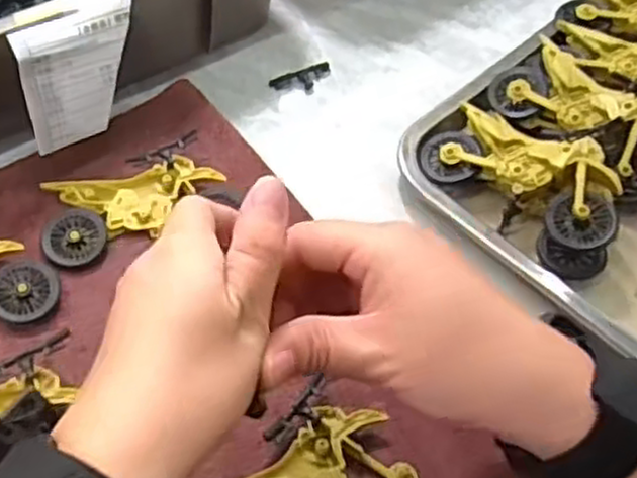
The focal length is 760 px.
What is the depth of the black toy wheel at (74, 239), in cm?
43.7
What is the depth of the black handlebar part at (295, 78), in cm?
54.5
